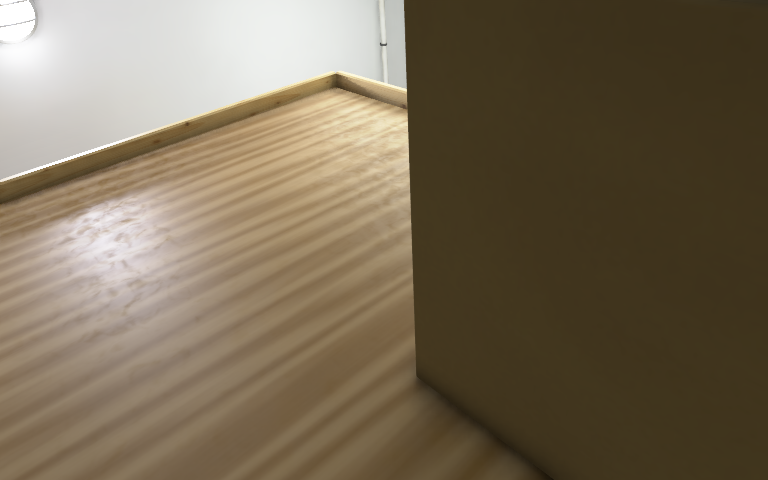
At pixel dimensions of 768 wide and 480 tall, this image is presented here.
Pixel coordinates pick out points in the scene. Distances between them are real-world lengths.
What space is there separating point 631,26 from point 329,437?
46.7 centimetres

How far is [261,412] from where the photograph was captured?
0.578 m

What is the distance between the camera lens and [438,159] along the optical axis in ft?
1.358

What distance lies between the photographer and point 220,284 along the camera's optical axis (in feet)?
2.528

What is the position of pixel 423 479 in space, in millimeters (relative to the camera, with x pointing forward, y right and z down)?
(502, 39, 236)

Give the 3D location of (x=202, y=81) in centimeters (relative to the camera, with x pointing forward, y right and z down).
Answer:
(227.5, -81.0, -70.7)

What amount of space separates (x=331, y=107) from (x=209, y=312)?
78.6 centimetres

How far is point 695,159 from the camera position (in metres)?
0.271

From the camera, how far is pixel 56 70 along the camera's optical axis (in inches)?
73.93

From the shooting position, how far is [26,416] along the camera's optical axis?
592 mm

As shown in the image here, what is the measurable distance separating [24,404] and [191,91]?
190.6cm

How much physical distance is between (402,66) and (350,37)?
461mm

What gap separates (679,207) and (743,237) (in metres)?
0.034

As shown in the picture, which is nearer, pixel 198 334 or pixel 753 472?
pixel 753 472

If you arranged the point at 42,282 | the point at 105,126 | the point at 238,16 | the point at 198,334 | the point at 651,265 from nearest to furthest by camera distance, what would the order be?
the point at 651,265, the point at 198,334, the point at 42,282, the point at 105,126, the point at 238,16

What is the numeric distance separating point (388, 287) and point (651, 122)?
1.646 feet

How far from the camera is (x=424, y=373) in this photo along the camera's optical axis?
586 millimetres

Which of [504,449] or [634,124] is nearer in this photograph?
[634,124]

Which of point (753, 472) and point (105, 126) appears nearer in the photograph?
point (753, 472)

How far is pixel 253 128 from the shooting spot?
1.265 metres

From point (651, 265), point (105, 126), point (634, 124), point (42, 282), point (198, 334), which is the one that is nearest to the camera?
point (634, 124)

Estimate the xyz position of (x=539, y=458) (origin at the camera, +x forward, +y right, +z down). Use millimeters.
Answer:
(495, 151, 212)

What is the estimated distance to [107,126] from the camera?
6.800ft
